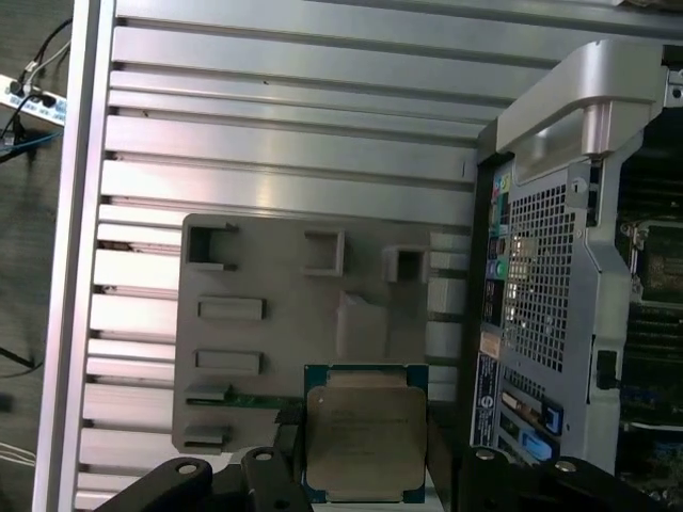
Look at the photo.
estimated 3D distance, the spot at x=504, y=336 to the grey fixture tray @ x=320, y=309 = 15.1 cm
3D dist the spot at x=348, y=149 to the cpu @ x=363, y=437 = 28.3 cm
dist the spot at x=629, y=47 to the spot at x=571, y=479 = 21.7 cm
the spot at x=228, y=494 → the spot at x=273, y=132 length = 32.6 cm
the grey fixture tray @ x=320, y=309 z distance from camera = 37.0 cm
